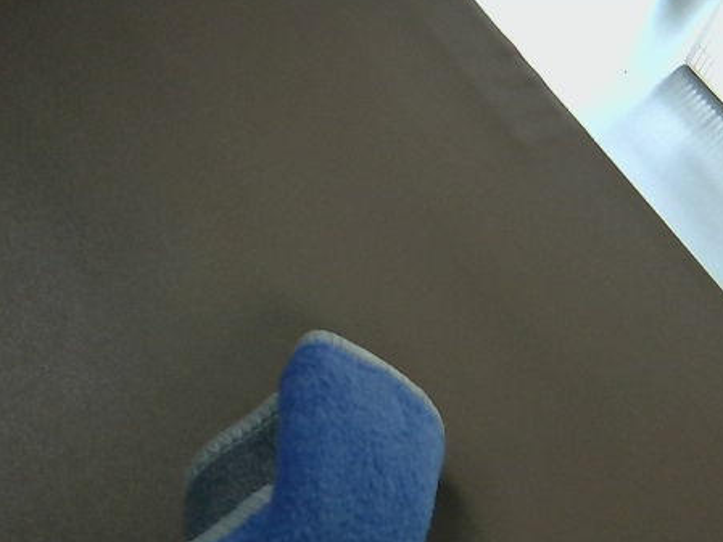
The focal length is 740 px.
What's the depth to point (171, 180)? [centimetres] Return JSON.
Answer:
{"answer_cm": 28.1}
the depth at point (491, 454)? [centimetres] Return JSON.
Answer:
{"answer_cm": 25.3}
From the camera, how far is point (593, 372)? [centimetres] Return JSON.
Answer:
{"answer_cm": 27.2}
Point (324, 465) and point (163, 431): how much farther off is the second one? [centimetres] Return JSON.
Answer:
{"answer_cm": 8.2}
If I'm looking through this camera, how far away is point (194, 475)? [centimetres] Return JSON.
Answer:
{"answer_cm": 23.0}
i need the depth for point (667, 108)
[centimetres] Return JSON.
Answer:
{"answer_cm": 149.6}
